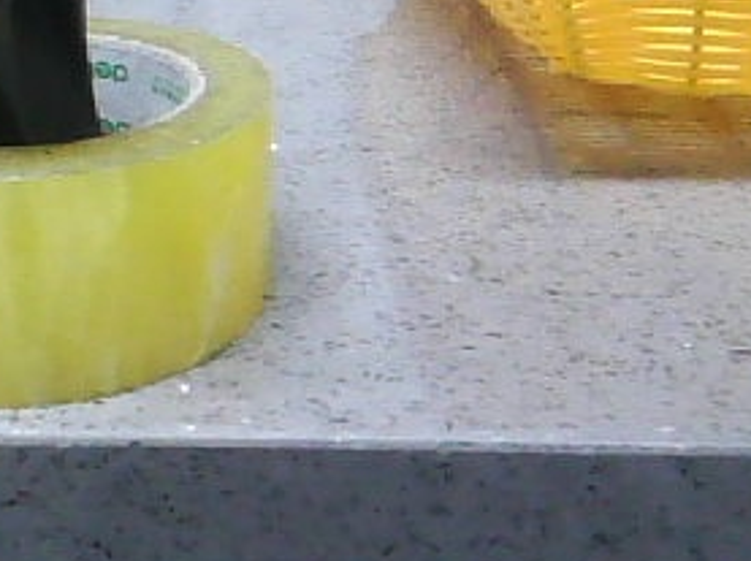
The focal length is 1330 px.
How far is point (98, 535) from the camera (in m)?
0.260
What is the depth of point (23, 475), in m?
0.254
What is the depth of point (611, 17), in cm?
34.5
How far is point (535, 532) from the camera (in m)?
0.257
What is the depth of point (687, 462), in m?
0.250
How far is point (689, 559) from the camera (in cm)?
25.8
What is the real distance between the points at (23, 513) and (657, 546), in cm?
12.3
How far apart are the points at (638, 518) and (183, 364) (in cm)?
9.3
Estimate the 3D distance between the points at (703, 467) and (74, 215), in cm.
12.7
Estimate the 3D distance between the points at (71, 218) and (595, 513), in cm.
11.4
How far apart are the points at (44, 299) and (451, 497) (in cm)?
8.6
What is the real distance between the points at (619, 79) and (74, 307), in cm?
18.6
